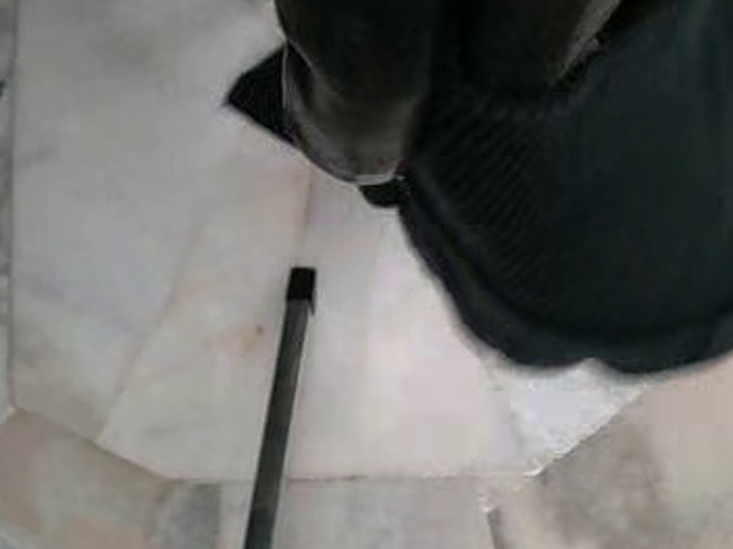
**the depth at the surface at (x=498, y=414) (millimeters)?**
The depth is 685mm.

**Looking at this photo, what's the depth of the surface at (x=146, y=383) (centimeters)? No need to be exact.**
Close to 69cm.

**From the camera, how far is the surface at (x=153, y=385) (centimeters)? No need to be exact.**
Roughly 69cm.

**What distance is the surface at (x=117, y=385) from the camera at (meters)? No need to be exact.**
Estimated at 0.69m.

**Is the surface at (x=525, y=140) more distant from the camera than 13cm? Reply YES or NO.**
NO

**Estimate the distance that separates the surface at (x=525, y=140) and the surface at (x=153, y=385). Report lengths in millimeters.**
Around 642mm.

